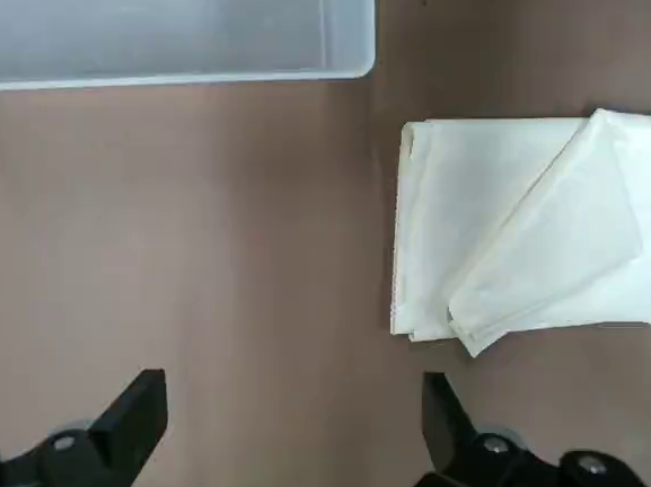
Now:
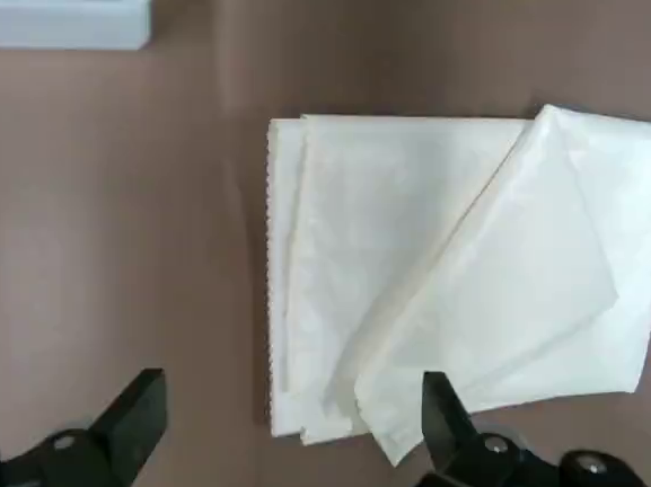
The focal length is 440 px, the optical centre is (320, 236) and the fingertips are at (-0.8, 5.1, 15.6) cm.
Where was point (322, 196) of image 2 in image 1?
[436, 175]
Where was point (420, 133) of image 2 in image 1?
[505, 130]
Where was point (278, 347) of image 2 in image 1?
[399, 274]
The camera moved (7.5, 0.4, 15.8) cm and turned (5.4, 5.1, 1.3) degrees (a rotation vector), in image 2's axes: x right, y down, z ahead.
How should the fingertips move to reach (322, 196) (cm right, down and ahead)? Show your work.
Match in image 1: (436, 175)
Lens distortion: small
Corrected for the turn = (436, 175) rotated by (-5.4, -5.1, -1.3) degrees = (393, 216)
Parallax in x = 393 - 322 = 71 px
Pixels from centre = 393 - 320 = 73 px
Depth = (focal length × move right - pixels from centre × move ahead) / parallax = (440 × 7.5 - 73 × 15.8) / 71 = (3300 - 1153.4) / 71 = 2146.6 / 71 = 30.2 cm
Right of the camera = (x - centre x) × depth / focal length = (322 - 320) × 30.2 / 440 = 0.1 cm
Down from the camera = (y - centre y) × depth / focal length = (196 - 236) × 30.2 / 440 = -2.7 cm
Offset = (right, down, depth) - fingertips = (0.1, -2.7, 30.2) - (-0.8, 5.1, 15.6) = (0.9, -7.8, 14.6) cm
Between the fingers? no
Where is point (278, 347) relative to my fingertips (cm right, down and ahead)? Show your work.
Match in image 1: (399, 274)
Lens distortion: small
Corrected for the turn = (399, 274) rotated by (-5.4, -5.1, -1.3) degrees = (361, 314)
Parallax in x = 361 - 278 = 83 px
Pixels from centre = 361 - 320 = 41 px
Depth = (focal length × move right - pixels from centre × move ahead) / parallax = (440 × 7.5 - 41 × 15.8) / 83 = (3300 - 647.8) / 83 = 2652.2 / 83 = 32.0 cm
Right of the camera = (x - centre x) × depth / focal length = (278 - 320) × 32.0 / 440 = -3.1 cm
Down from the camera = (y - centre y) × depth / focal length = (347 - 236) × 32.0 / 440 = 8.1 cm
Offset = (right, down, depth) - fingertips = (-3.1, 8.1, 32.0) - (-0.8, 5.1, 15.6) = (-2.3, 3.0, 16.4) cm
Between the fingers? no
